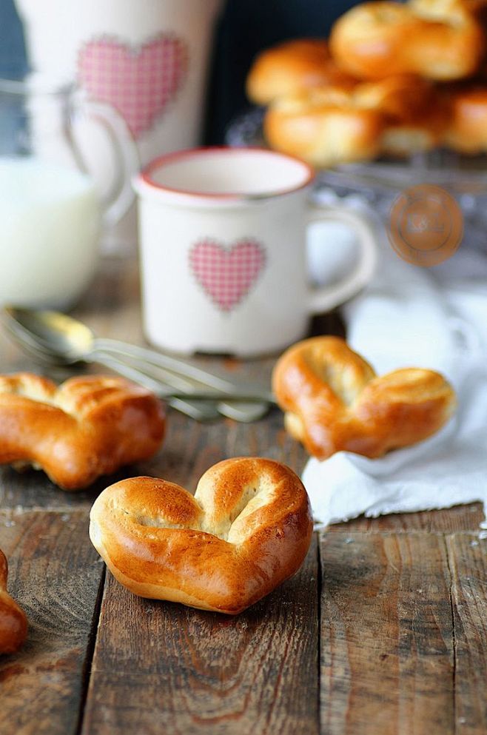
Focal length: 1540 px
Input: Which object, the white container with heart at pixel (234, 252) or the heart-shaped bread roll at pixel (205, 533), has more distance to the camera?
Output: the white container with heart
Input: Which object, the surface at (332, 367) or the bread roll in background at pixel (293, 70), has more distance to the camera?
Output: the bread roll in background at pixel (293, 70)
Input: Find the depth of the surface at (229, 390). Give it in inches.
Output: 31.2 inches
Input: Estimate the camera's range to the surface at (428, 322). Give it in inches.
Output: 33.5 inches
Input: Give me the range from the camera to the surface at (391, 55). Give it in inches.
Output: 35.1 inches
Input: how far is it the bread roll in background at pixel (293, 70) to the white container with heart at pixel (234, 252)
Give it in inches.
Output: 6.9 inches
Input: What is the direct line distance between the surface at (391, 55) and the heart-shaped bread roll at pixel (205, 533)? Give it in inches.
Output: 14.9 inches
